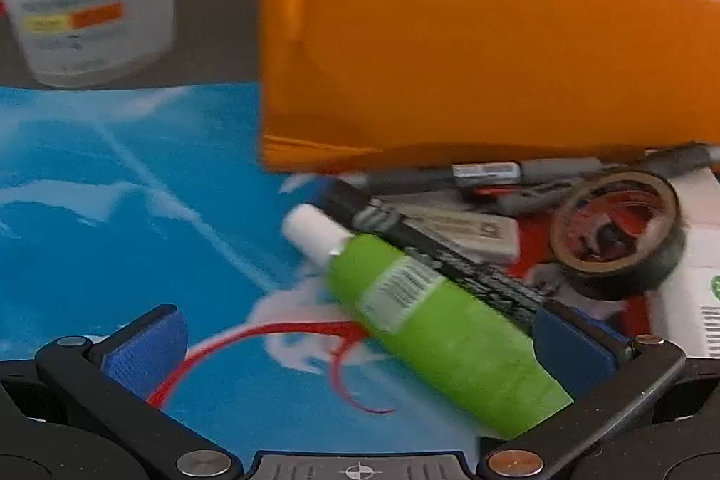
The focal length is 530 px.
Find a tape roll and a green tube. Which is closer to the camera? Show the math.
Tape roll: at (615, 232), depth ≈ 20.7 cm
Green tube: at (453, 341), depth ≈ 15.6 cm
Depths: 15.6 < 20.7
Closer: green tube
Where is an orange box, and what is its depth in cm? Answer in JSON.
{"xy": [437, 23], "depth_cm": 19.4}
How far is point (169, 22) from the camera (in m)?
0.33
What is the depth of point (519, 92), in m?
0.21
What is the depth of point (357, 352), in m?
0.17
